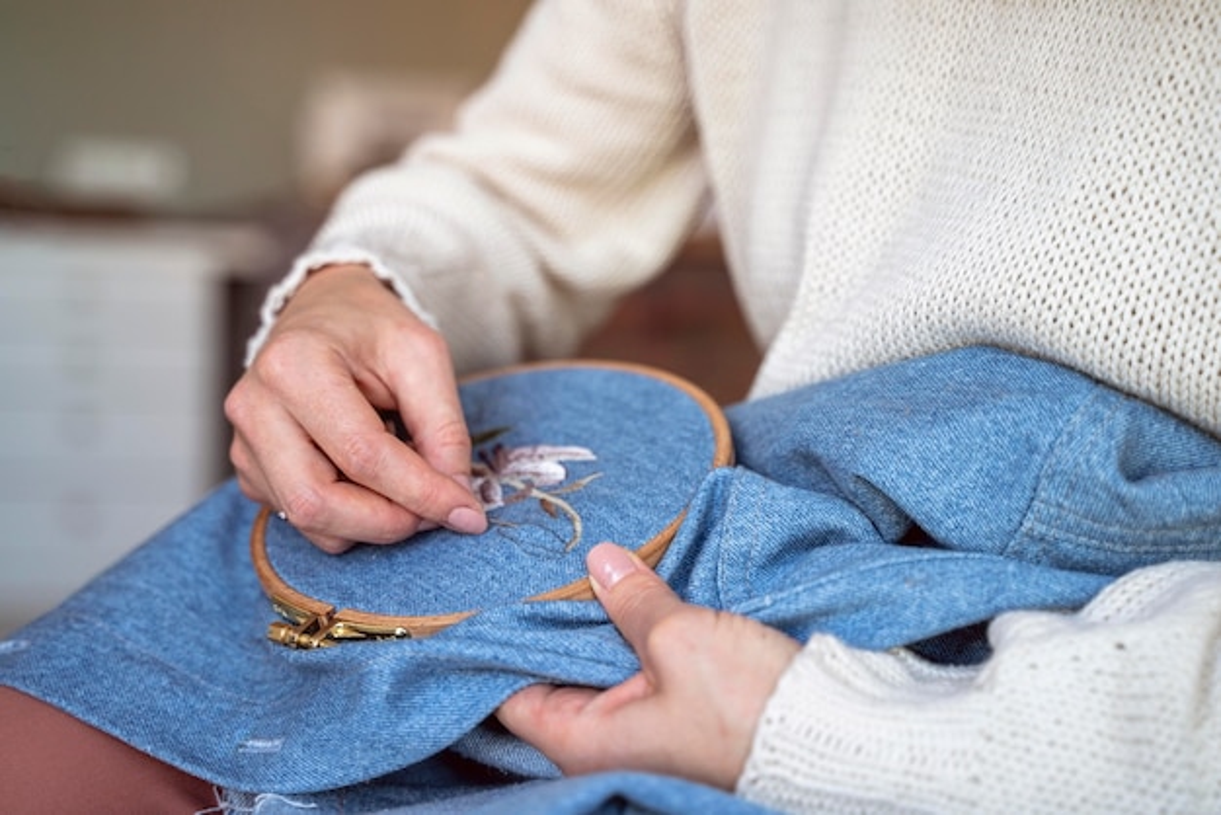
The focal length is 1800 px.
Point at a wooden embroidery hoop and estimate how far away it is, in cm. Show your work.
Location: (394, 626)
Edges: (270, 634), (722, 416)
Apparent span = √((722 - 270)² + (634 - 416)²) = 502 px
Physical span ≈ 17.5 cm
Distance from the camera = focal length × physical span / apparent span = 1800 × 17.5 / 502 = 62.7 cm
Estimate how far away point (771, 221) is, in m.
0.780
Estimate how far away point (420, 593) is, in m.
0.627
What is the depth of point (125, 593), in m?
0.702
